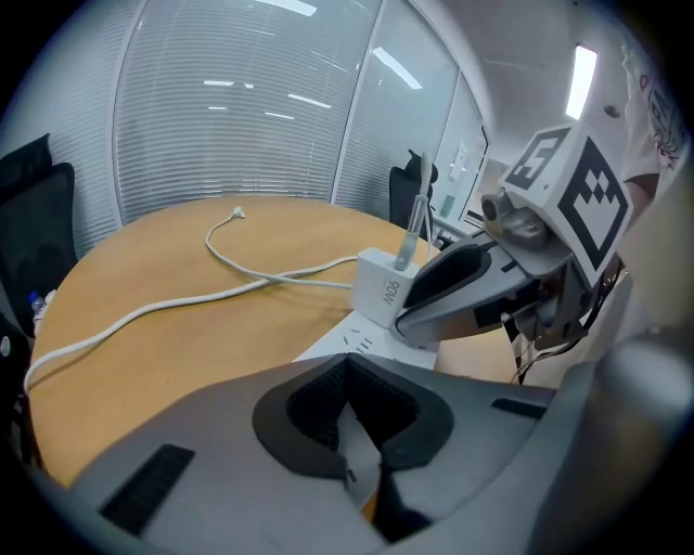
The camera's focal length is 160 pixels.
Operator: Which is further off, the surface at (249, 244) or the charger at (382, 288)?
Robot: That's the surface at (249, 244).
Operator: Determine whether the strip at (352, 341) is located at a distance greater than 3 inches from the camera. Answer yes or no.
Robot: yes
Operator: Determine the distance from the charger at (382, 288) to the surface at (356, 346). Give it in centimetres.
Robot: About 5.4 centimetres.
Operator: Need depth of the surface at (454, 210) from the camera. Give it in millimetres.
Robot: 2301 millimetres.
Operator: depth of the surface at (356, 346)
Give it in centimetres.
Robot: Around 13.2 centimetres.
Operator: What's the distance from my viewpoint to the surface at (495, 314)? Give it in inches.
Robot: 3.0 inches.
